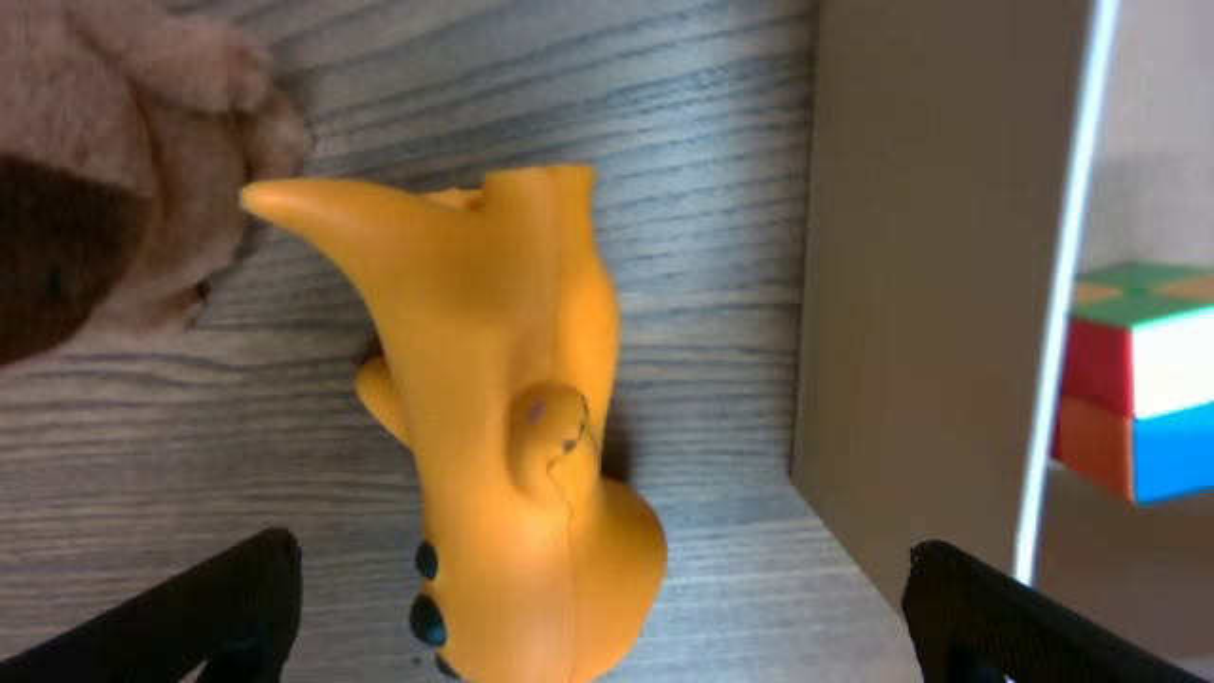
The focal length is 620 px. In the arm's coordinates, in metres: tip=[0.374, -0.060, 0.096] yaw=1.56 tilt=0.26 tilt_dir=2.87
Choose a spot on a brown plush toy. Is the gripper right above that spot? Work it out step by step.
Brown plush toy: at (148, 120)
Going straight down, the gripper lands at: (591, 461)
Offset right in the picture ≈ -0.090 m
Offset up in the picture ≈ 0.071 m
Picture right, in the arm's axes = (cos(yaw), sin(yaw)) = (cos(1.56), sin(1.56)) = (0.011, 1.000)
Picture up, in the arm's axes = (-sin(yaw), cos(yaw)) = (-1.000, 0.011)
Move = offset right * picture right + offset up * picture up = -0.090 * (0.011, 1.000) + 0.071 * (-1.000, 0.011) = (-0.072, -0.089) m
New position = tip + move = (0.374, -0.060) + (-0.072, -0.089) = (0.302, -0.149) m
Length of the move = sqrt((-0.072)^2 + (-0.089)^2) = 0.114 m
Lined up (within 0.02 m)? 0.114 >= 0.02, so no
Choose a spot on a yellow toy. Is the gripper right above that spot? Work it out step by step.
Yellow toy: at (475, 268)
Going straight down, the gripper lands at: (591, 461)
Offset right in the picture ≈ -0.024 m
Offset up in the picture ≈ 0.041 m
Picture right, in the arm's axes = (cos(yaw), sin(yaw)) = (cos(1.56), sin(1.56)) = (0.011, 1.000)
Picture up, in the arm's axes = (-sin(yaw), cos(yaw)) = (-1.000, 0.011)
Move = offset right * picture right + offset up * picture up = -0.024 * (0.011, 1.000) + 0.041 * (-1.000, 0.011) = (-0.041, -0.024) m
New position = tip + move = (0.374, -0.060) + (-0.041, -0.024) = (0.333, -0.084) m
Length of the move = sqrt((-0.041)^2 + (-0.024)^2) = 0.048 m
Lined up (within 0.02 m)? 0.048 >= 0.02, so no
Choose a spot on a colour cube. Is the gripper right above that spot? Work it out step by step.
Colour cube: at (1135, 405)
Going straight down, the gripper lands at: (591, 461)
Offset right in the picture ≈ 0.140 m
Offset up in the picture ≈ 0.007 m
Picture right, in the arm's axes = (cos(yaw), sin(yaw)) = (cos(1.56), sin(1.56)) = (0.011, 1.000)
Picture up, in the arm's axes = (-sin(yaw), cos(yaw)) = (-1.000, 0.011)
Move = offset right * picture right + offset up * picture up = 0.140 * (0.011, 1.000) + 0.007 * (-1.000, 0.011) = (-0.005, 0.140) m
New position = tip + move = (0.374, -0.060) + (-0.005, 0.140) = (0.369, 0.080) m
Length of the move = sqrt((-0.005)^2 + 0.140^2) = 0.140 m
Lined up (within 0.02 m)? 0.140 >= 0.02, so no
